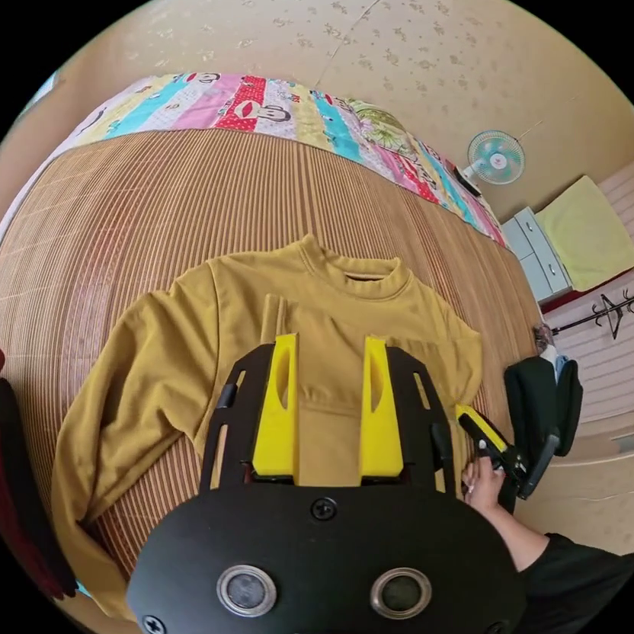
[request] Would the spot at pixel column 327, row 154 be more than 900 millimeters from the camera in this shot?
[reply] no
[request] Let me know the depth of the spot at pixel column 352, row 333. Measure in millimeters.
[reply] roughly 290 millimeters
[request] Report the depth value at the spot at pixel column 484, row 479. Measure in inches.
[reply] roughly 8 inches
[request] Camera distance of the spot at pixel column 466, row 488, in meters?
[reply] roughly 0.24 meters
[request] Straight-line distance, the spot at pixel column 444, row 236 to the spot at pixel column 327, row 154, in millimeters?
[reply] roughly 424 millimeters
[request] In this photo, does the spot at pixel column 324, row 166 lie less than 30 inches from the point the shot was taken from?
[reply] yes
